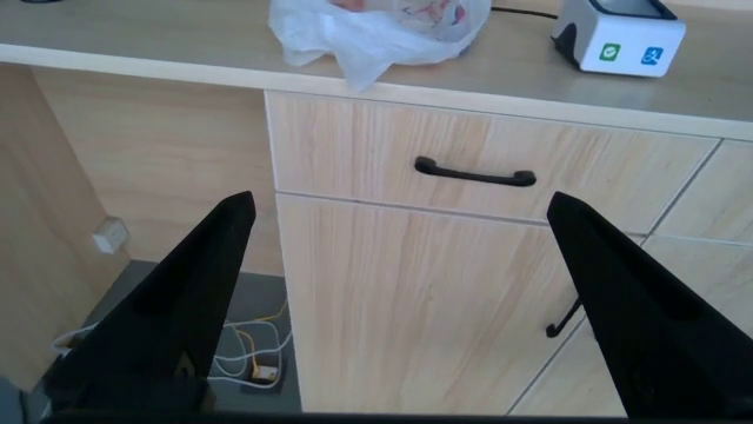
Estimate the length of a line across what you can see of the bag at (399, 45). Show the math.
Actual span ≈ 18.9 cm
Endpoints: (282, 45), (468, 45)
Apparent span = 468 − 282 = 186 px
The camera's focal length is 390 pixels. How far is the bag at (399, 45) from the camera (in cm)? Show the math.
Depth = focal length × actual span ÷ apparent span = 390 × 18.9 ÷ 186 = 39.6 cm
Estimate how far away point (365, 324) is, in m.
0.668
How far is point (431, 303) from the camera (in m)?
0.615
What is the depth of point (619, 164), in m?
0.425
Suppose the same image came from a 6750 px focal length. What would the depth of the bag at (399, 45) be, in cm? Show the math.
Depth = focal length × actual span ÷ apparent span = 6750 × 18.9 ÷ 186 = 685.9 cm
